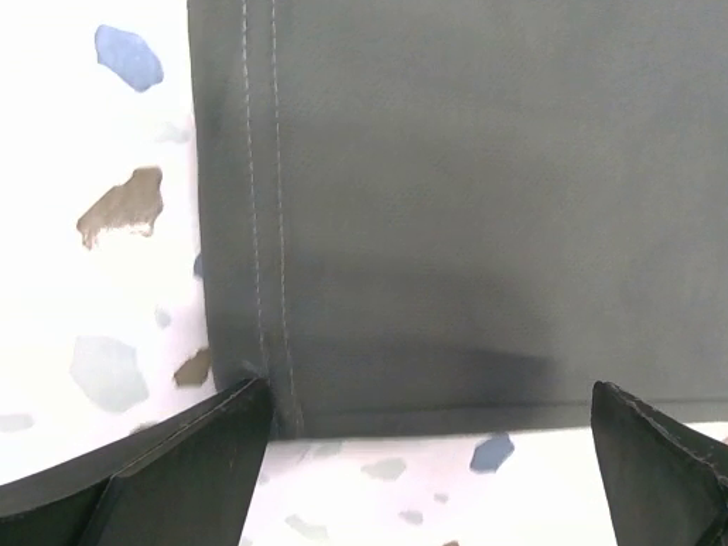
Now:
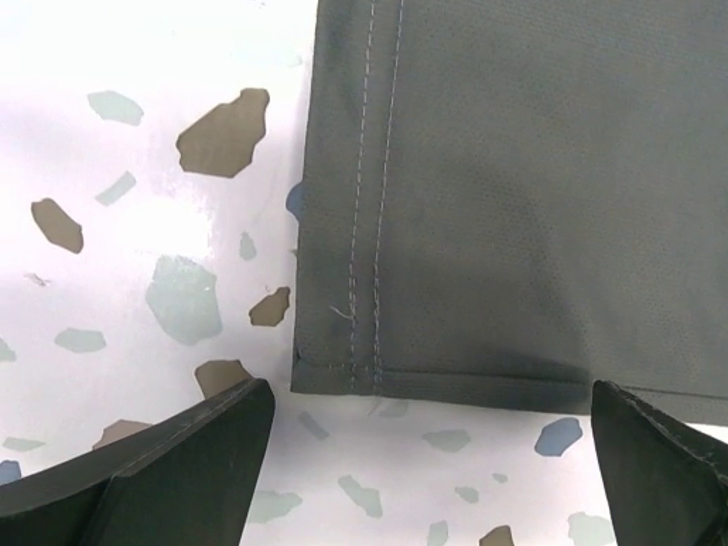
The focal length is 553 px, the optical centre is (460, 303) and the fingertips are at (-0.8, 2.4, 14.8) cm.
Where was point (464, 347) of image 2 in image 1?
[386, 385]
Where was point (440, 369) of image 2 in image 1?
[365, 407]
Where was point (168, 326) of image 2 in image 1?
[96, 397]
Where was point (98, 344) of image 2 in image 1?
[26, 423]
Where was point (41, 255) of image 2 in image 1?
out of view
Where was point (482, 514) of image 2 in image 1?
[429, 533]
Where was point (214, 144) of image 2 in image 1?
[114, 223]
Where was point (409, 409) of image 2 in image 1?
[342, 446]
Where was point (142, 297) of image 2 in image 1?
[66, 374]
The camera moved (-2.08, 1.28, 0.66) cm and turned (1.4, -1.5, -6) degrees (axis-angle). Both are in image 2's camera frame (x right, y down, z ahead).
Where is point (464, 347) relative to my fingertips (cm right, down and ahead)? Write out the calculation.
Same point in image 1: (386, 385)
Lens distortion: small
Without the rotation = (386, 385) rotated by (-1.4, 1.5, 6) degrees = (392, 391)
Parallax in x = 392 - 464 = -72 px
Pixels from centre = 392 - 460 = -68 px
Depth = (focal length · move right - pixels from centre · move ahead) / parallax = (553 · (-2.08) - (-68) · 0.66) / (-72) = (-1150.24 - (-44.88)) / (-72) = -1105.36 / (-72) = 15.4 cm
Right of the camera = (x - centre x) · depth / focal length = (464 - 460) · 15.4 / 553 = 0.1 cm
Down from the camera = (y - centre y) · depth / focal length = (347 - 303) · 15.4 / 553 = 1.2 cm
Offset = (right, down, depth) - fingertips = (0.1, 1.2, 15.4) - (-0.8, 2.4, 14.8) = (0.9, -1.2, 0.6) cm
Between the fingers? maybe
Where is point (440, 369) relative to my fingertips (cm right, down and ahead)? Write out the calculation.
Same point in image 1: (365, 407)
Lens distortion: small
Without the rotation = (365, 407) rotated by (-1.4, 1.5, 6) degrees = (368, 411)
Parallax in x = 368 - 440 = -72 px
Pixels from centre = 368 - 460 = -92 px
Depth = (focal length · move right - pixels from centre · move ahead) / parallax = (553 · (-2.08) - (-92) · 0.66) / (-72) = (-1150.24 - (-60.72)) / (-72) = -1089.52 / (-72) = 15.1 cm
Right of the camera = (x - centre x) · depth / focal length = (440 - 460) · 15.1 / 553 = -0.5 cm
Down from the camera = (y - centre y) · depth / focal length = (369 - 303) · 15.1 / 553 = 1.8 cm
Offset = (right, down, depth) - fingertips = (-0.5, 1.8, 15.1) - (-0.8, 2.4, 14.8) = (0.3, -0.6, 0.3) cm
Between the fingers? maybe
